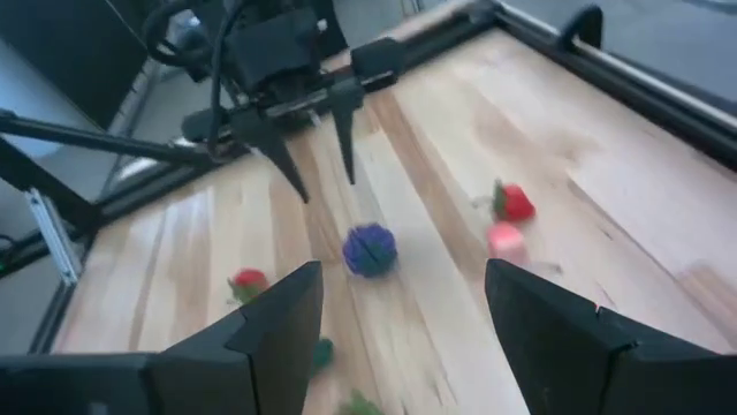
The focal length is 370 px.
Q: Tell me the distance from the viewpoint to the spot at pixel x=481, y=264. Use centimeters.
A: 32.2 cm.
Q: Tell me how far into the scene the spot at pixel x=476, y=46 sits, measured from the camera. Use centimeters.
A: 55.2 cm.
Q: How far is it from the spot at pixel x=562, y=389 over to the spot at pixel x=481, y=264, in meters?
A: 0.258 m.
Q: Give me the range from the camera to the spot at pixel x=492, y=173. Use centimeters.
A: 38.4 cm.
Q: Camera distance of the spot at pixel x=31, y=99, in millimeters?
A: 3162 mm.
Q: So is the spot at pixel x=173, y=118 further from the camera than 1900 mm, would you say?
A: Yes.
